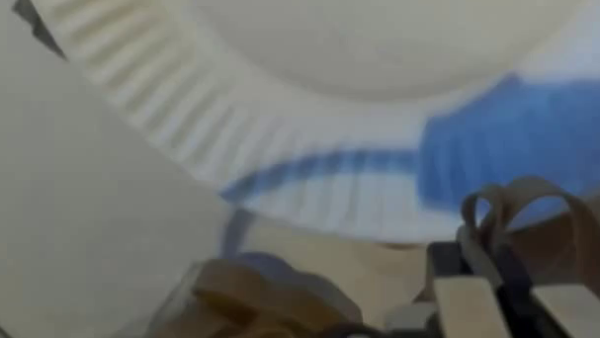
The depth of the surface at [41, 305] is 32.6 centimeters.
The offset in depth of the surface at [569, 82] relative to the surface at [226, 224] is -7.2 centimeters.
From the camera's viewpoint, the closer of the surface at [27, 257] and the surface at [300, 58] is the surface at [300, 58].
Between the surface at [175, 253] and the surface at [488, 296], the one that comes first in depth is the surface at [488, 296].
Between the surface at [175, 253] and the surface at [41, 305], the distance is 8.4 centimeters.
